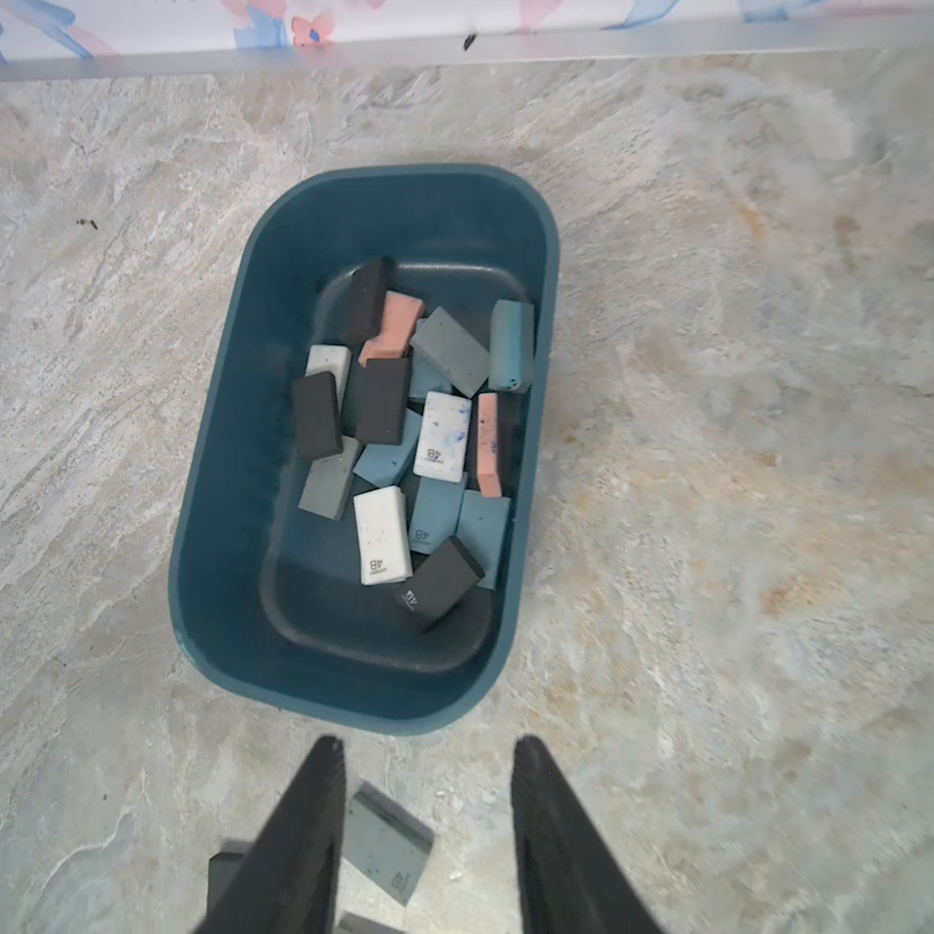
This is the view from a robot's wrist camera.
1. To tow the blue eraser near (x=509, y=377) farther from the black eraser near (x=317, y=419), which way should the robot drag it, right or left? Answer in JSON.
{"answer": "right"}
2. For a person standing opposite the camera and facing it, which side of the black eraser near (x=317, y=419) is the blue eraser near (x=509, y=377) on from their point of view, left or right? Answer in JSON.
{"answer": "left"}
